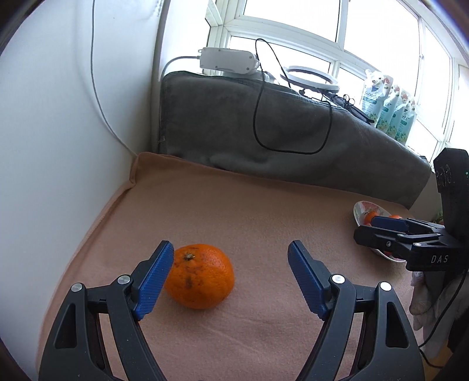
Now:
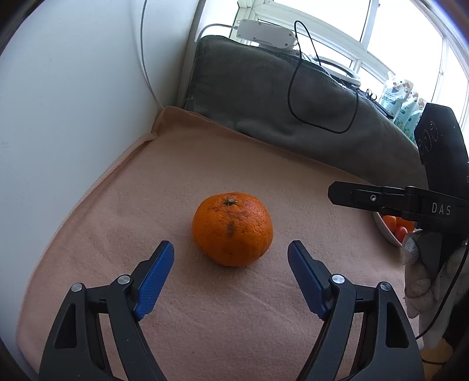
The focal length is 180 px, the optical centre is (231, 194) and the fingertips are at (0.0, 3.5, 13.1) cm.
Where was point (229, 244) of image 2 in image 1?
[189, 294]
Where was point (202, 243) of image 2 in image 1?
[170, 292]
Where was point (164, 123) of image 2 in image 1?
[140, 169]
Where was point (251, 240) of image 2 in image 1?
[207, 290]
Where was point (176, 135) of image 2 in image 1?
[153, 180]
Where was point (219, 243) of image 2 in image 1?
[181, 293]
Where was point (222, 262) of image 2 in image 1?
[189, 306]
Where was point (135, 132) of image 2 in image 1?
[113, 184]
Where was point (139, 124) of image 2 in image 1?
[115, 176]
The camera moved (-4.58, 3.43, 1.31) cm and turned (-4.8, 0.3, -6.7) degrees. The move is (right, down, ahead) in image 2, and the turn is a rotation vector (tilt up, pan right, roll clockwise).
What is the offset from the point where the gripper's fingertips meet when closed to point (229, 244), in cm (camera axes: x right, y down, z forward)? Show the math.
Match in image 1: (189, 294)
Lens distortion: too large to triangulate
Depth ≈ 13.4 cm
Right of the camera = (x - centre x) × depth / focal length = (229 - 231) × 13.4 / 180 = -0.1 cm
Down from the camera = (y - centre y) × depth / focal length = (244 - 194) × 13.4 / 180 = 3.7 cm
Offset = (right, down, depth) - fingertips = (-0.1, 3.7, 13.4) - (0.0, 3.5, 13.1) = (-0.1, 0.2, 0.3) cm
If I closed now, would that point be between the fingertips? yes
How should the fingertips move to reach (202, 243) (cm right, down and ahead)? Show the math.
Match in image 1: (170, 292)
Lens distortion: too large to triangulate
Depth ≈ 14.1 cm
Right of the camera = (x - centre x) × depth / focal length = (202 - 231) × 14.1 / 180 = -2.3 cm
Down from the camera = (y - centre y) × depth / focal length = (243 - 194) × 14.1 / 180 = 3.8 cm
Offset = (right, down, depth) - fingertips = (-2.3, 3.8, 14.1) - (0.0, 3.5, 13.1) = (-2.3, 0.3, 1.0) cm
If I closed now, would that point be between the fingertips? maybe
